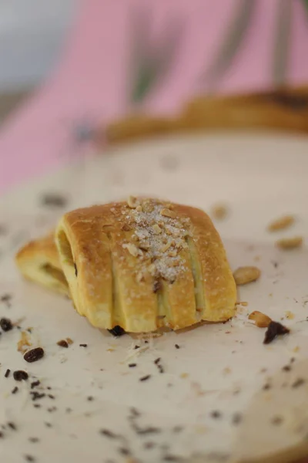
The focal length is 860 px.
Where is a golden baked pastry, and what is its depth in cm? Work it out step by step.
Pixel: (145, 266)
Opposite edges: (57, 245), (234, 286)
Span in the image = √((234 - 57)² + (286 - 245)²) = 182 px
Real span ≈ 7.0 cm
Depth = focal length × real span / span in the image = 860 × 7.0 / 182 = 33.1 cm
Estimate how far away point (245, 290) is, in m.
0.356
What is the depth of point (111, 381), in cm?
32.4
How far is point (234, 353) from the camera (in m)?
0.327
